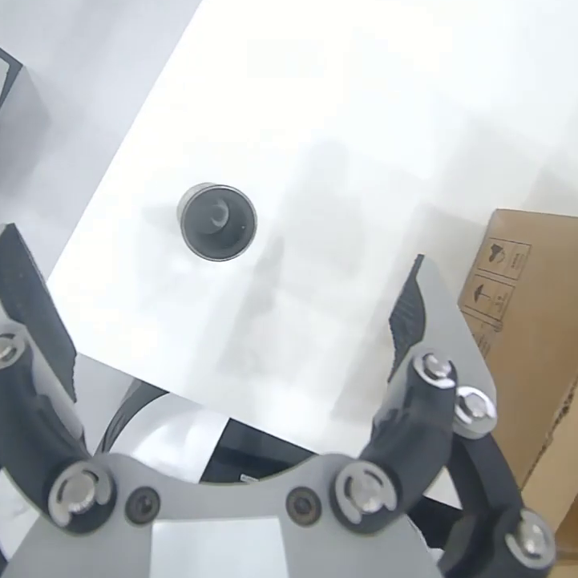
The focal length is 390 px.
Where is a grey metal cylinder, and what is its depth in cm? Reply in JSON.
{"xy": [215, 216], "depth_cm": 25.7}
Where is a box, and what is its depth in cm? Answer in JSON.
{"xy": [571, 325], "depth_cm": 26.2}
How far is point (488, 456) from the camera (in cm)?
7.7
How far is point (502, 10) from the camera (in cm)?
34.1
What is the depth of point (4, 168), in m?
0.842
